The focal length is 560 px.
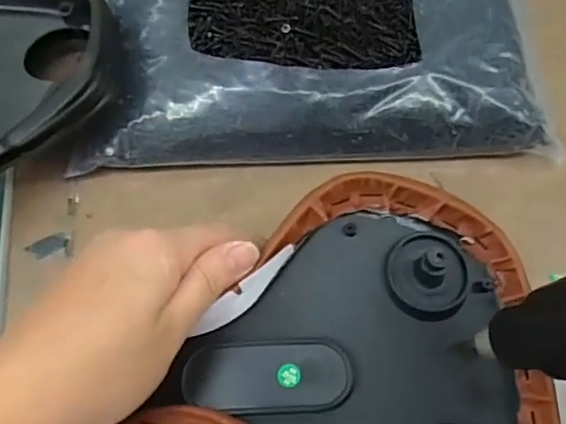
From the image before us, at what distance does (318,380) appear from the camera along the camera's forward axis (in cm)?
26.2

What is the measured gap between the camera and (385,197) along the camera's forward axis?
28.2cm

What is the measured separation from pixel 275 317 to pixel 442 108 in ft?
0.501

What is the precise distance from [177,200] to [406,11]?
181 millimetres

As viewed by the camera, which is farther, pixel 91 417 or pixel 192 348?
pixel 192 348

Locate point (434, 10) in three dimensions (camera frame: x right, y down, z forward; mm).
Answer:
(91, -121, 329)

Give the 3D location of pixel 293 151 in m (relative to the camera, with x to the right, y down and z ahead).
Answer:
(0.006, -0.036, 0.333)

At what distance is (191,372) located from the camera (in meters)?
0.273

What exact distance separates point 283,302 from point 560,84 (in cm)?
25.3

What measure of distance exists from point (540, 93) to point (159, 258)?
287 mm

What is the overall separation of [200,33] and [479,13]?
0.171m

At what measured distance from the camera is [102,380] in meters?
0.222

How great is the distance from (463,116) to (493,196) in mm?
56

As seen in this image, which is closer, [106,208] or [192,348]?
[192,348]

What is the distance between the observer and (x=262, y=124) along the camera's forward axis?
1.064ft

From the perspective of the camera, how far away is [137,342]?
0.747 feet

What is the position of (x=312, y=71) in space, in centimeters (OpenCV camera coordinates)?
(1.7, -8.2, 32.4)

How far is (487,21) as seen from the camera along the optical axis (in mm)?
335

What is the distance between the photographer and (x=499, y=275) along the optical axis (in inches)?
11.20

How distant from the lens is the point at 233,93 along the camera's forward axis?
31.9 centimetres

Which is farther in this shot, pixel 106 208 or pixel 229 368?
pixel 106 208

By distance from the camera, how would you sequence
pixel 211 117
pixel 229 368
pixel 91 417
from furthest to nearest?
1. pixel 211 117
2. pixel 229 368
3. pixel 91 417

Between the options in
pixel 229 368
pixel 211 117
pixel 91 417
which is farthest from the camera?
pixel 211 117
